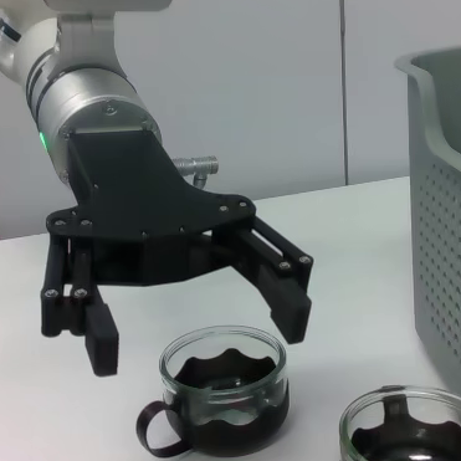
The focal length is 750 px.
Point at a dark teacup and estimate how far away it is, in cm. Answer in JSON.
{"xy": [225, 401], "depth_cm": 40.5}
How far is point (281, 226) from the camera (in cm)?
72.5
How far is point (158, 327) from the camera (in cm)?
56.8
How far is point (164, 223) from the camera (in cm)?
32.3
